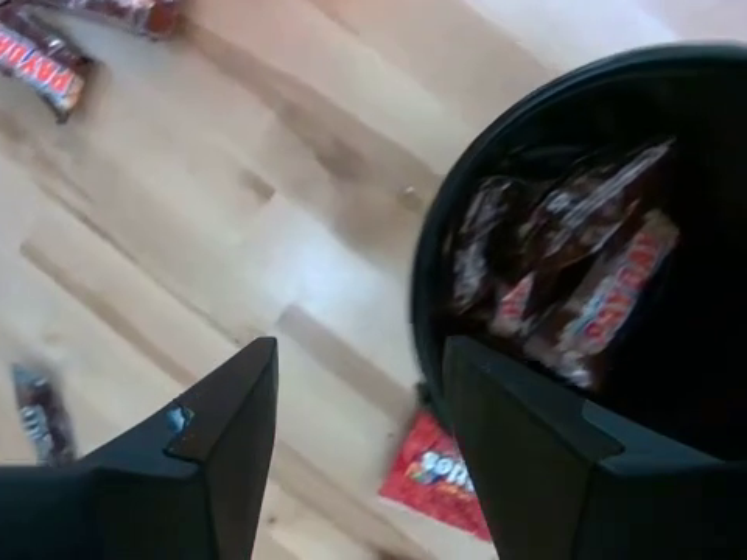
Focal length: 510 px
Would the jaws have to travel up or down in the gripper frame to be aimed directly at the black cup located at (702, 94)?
up

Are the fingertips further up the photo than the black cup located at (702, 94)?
no

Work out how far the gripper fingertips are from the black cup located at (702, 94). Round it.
0.15 m

